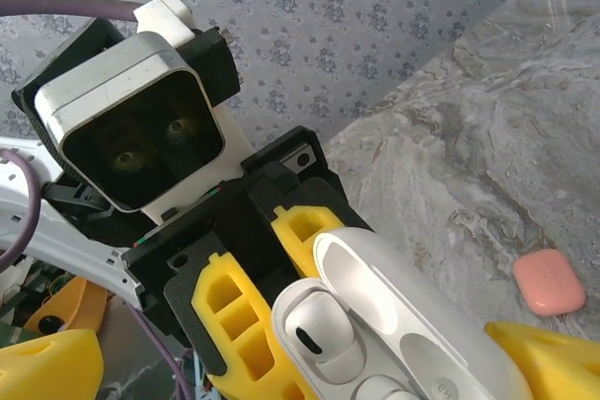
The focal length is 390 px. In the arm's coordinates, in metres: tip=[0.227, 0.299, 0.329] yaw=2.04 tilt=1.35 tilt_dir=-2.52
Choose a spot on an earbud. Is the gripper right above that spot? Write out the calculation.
Earbud: at (320, 330)
Where the gripper would land: (294, 347)
Gap right in the image ≈ 0.008 m
Gap up in the image ≈ 0.002 m
Image right, in the arm's axes = (cos(yaw), sin(yaw)) = (cos(2.04), sin(2.04)) = (-0.452, 0.892)
Image up, in the arm's axes = (-sin(yaw), cos(yaw)) = (-0.892, -0.452)
Move = gap right × image right + gap up × image up = 0.008 × (-0.452, 0.892) + 0.002 × (-0.892, -0.452) = (-0.005, 0.006) m
New position = tip + move = (0.227, 0.299) + (-0.005, 0.006) = (0.222, 0.305) m
Length of the move = √((-0.005)² + 0.006²) = 0.008 m
Lined up (within 0.02 m)? 0.008 < 0.02, so yes
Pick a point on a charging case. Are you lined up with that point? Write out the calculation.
Charging case: at (418, 341)
Where the gripper would land: (294, 347)
Gap right in the image ≈ 0.030 m
Gap up in the image ≈ -0.010 m
Image right, in the arm's axes = (cos(yaw), sin(yaw)) = (cos(2.04), sin(2.04)) = (-0.452, 0.892)
Image up, in the arm's axes = (-sin(yaw), cos(yaw)) = (-0.892, -0.452)
Move = gap right × image right + gap up × image up = 0.030 × (-0.452, 0.892) + (-0.010) × (-0.892, -0.452) = (-0.005, 0.031) m
New position = tip + move = (0.227, 0.299) + (-0.005, 0.031) = (0.222, 0.330) m
Length of the move = √((-0.005)² + 0.031²) = 0.031 m
Lined up (within 0.02 m)? 0.031 ≥ 0.02, so no
